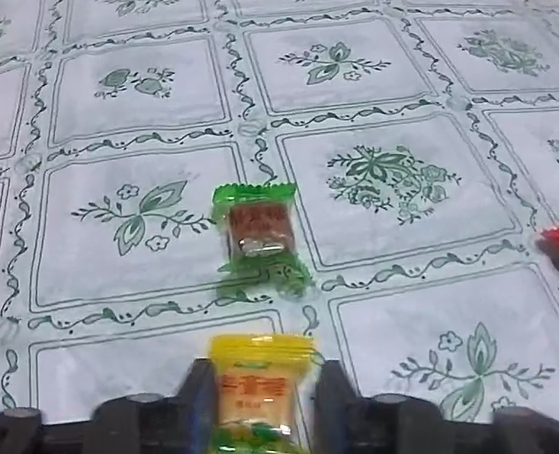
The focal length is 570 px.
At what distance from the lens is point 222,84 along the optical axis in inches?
10.45

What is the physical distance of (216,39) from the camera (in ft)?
0.952

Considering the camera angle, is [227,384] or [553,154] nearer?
[227,384]

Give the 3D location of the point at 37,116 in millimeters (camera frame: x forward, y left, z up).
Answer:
(251, 115, 53)

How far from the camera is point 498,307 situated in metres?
0.187

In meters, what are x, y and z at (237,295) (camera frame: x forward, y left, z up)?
(0.190, 0.014, -0.023)

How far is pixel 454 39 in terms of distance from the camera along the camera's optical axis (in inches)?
11.70

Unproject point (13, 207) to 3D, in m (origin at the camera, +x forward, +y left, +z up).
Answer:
(0.215, 0.109, 0.008)

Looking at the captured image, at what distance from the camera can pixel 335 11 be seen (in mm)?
311

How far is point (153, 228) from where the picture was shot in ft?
0.683

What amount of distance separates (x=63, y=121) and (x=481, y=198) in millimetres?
187

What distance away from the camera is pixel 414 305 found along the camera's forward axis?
0.188 metres

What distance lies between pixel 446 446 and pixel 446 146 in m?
0.176

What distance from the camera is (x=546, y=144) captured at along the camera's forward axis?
0.798ft

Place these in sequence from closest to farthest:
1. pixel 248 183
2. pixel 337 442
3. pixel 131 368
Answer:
1. pixel 337 442
2. pixel 131 368
3. pixel 248 183

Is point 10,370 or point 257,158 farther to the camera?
point 257,158

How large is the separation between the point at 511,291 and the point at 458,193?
0.049m

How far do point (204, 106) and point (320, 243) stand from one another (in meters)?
0.093

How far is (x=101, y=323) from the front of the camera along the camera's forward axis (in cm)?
18.1

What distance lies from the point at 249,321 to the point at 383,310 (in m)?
0.045

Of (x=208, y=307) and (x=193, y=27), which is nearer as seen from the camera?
(x=208, y=307)

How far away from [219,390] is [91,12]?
25.6 centimetres

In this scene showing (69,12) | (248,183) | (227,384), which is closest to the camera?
(227,384)
